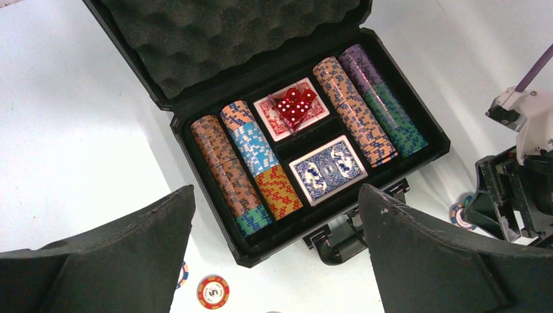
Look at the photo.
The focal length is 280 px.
**Question:** What is the distance between the camera and the case at x=214, y=53? [millimetres] Leave out the unit.
**Answer:** 340

**Question:** Would a 200 mm slot accommodate the blue card deck at x=328, y=169 widthwise?
**Answer:** Yes.

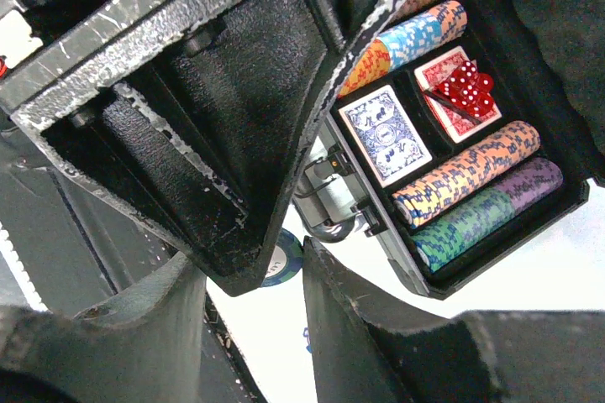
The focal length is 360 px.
**Question:** What is the distance between the camera and the blue-backed card deck at x=376, y=119? [millimetres] Leave out the unit.
**Answer:** 367

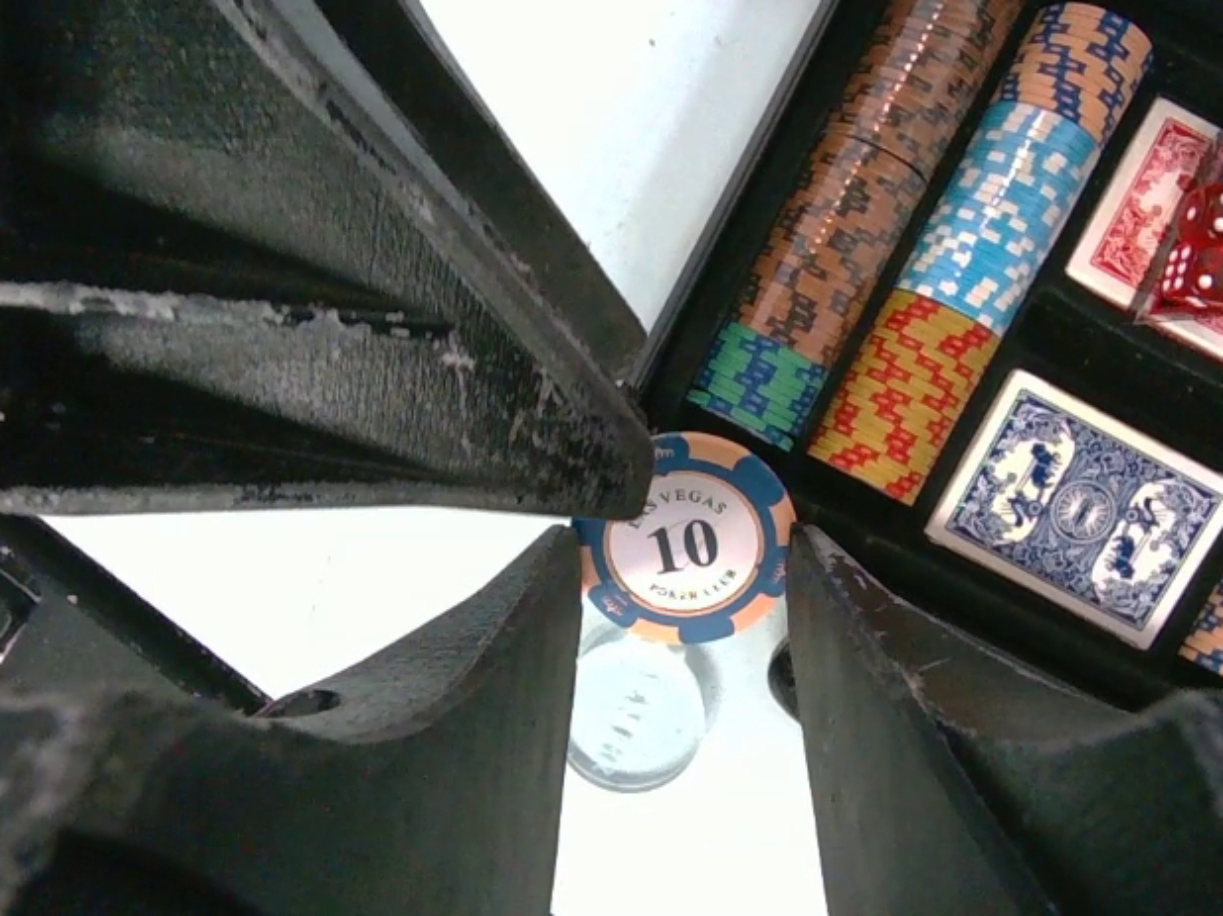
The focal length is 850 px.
**Question:** What is the distance between the camera and the chip at x=681, y=564? [millimetres] Leave out the unit.
**Answer:** 149

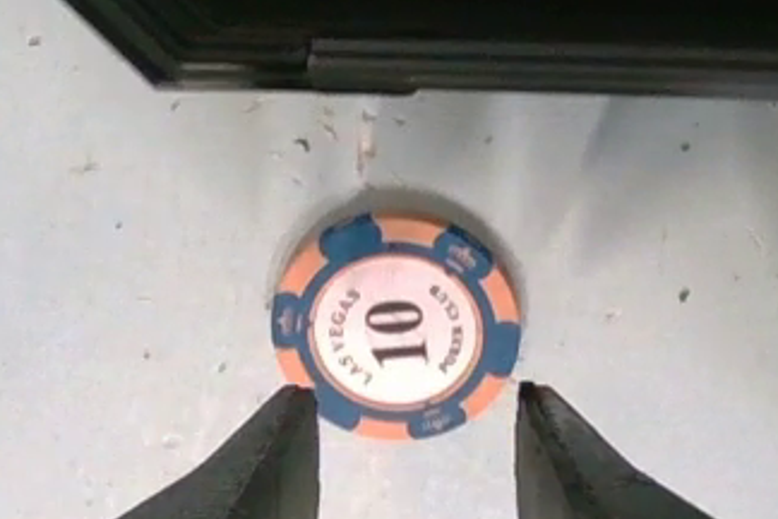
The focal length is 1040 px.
**Question:** What is the distance between the camera and the chip at x=392, y=311? [millimetres] Leave out the unit.
**Answer:** 167

